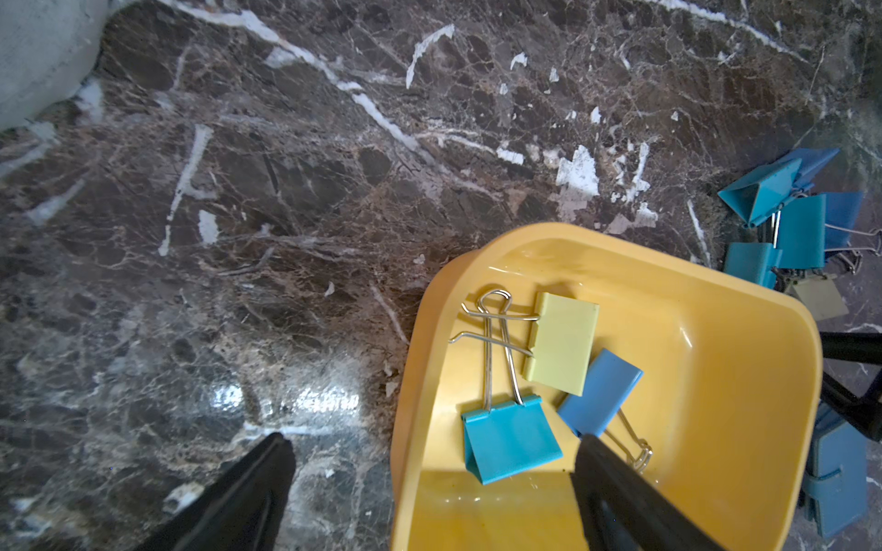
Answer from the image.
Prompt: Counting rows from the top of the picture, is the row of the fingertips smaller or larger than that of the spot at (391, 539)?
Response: The row number is smaller for the fingertips.

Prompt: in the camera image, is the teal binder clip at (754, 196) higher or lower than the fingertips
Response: The teal binder clip at (754, 196) is higher in the camera image.

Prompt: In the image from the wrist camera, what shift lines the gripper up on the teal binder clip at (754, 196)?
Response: Adjust 229 millimetres right and 35 millimetres up.

